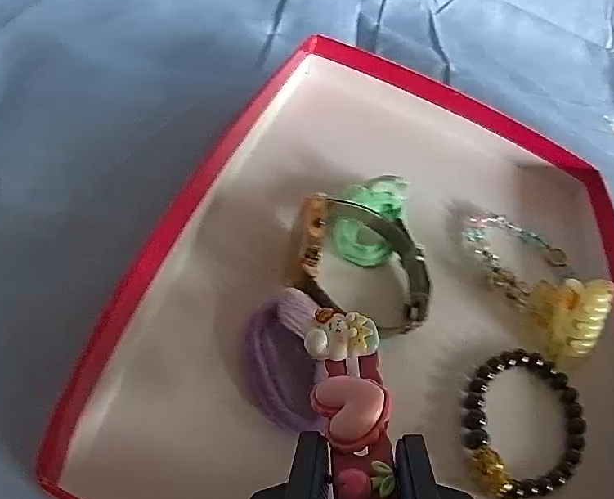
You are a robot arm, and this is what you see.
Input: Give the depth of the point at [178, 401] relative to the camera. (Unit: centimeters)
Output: 14.7
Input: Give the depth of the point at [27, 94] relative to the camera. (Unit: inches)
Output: 10.0
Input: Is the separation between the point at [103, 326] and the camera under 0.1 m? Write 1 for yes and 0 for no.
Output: 0
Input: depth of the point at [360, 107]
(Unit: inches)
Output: 11.6
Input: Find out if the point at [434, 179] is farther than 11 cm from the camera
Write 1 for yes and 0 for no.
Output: 1
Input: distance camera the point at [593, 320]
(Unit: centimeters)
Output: 19.1
